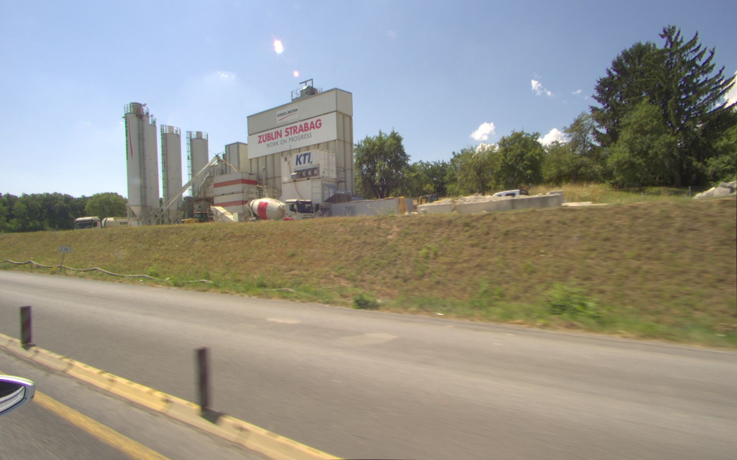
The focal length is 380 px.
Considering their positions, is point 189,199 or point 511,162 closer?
point 511,162

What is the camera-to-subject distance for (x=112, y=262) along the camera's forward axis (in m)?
21.6

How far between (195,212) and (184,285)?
43996 mm

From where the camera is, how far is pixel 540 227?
12168 millimetres

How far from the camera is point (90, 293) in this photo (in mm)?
10806

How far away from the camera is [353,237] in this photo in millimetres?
15381

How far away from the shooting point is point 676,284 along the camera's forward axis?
8766 millimetres

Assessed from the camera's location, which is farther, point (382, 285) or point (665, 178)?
point (665, 178)

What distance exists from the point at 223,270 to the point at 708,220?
16.6 metres

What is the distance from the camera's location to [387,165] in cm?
4846

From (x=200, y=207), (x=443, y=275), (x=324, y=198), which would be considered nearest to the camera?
(x=443, y=275)

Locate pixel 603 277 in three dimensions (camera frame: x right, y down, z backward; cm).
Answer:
(603, 99, -969)

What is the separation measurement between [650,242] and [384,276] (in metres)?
7.58

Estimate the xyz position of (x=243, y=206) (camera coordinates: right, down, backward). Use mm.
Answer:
(-15823, -3783, -47706)

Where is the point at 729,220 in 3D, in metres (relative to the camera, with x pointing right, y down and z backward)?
(9.41, -0.41, -9.84)

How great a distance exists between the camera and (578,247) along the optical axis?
1090 centimetres

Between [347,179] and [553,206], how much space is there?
103 feet

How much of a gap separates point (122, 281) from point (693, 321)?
18181 millimetres

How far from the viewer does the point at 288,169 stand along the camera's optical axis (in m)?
42.3

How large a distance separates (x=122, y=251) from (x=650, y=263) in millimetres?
25806

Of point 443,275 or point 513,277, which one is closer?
point 513,277

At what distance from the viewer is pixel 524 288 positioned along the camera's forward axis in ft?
33.4

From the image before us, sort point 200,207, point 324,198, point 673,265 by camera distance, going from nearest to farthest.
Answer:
point 673,265 < point 324,198 < point 200,207
